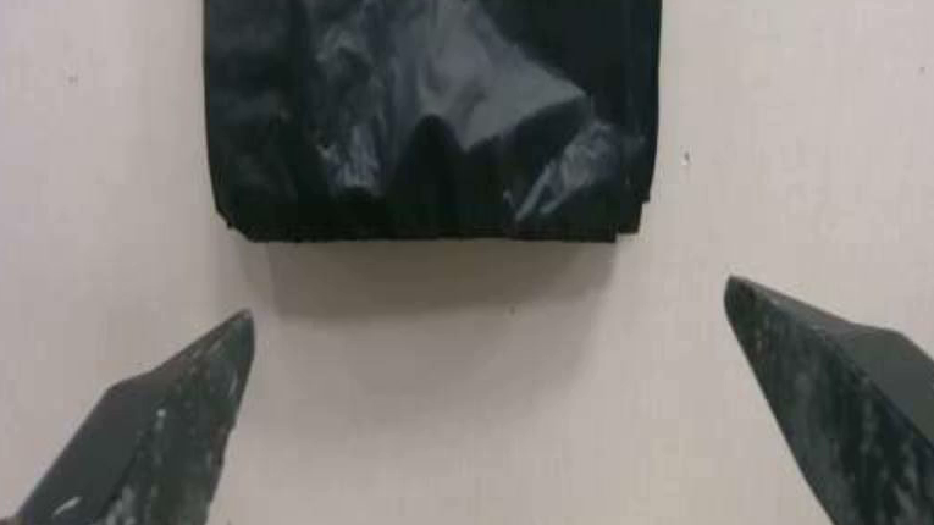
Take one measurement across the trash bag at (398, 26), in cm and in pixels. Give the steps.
Actual size ≈ 30.3 cm
Edges: (205, 26), (658, 26)
Size in pixels = 658 − 205 = 453 px
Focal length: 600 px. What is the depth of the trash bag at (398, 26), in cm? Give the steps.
Depth = focal length × actual size ÷ size in pixels = 600 × 30.3 ÷ 453 = 40.1 cm
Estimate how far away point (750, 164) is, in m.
0.429
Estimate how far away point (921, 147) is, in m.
0.408
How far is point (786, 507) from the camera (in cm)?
49.1
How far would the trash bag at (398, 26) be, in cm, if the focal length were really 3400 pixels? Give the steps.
Depth = focal length × actual size ÷ size in pixels = 3400 × 30.3 ÷ 453 = 227.4 cm
